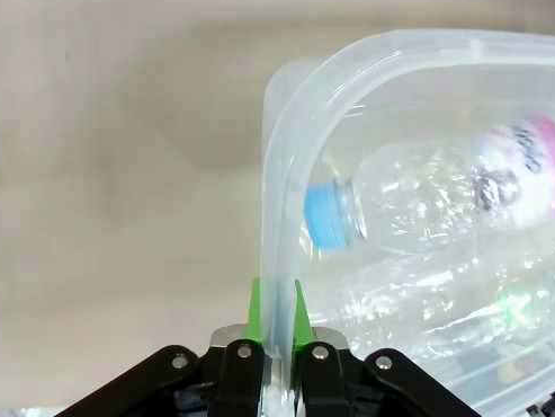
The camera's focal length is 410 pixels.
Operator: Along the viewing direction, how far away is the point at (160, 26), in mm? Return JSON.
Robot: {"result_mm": 249}
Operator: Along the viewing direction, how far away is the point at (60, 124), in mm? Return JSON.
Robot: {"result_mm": 256}
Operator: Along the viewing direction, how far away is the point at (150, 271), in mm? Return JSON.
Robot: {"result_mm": 325}
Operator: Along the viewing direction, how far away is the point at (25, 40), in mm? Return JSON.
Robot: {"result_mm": 224}
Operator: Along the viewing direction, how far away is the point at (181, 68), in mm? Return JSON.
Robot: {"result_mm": 265}
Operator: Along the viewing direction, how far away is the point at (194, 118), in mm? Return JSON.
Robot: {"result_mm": 283}
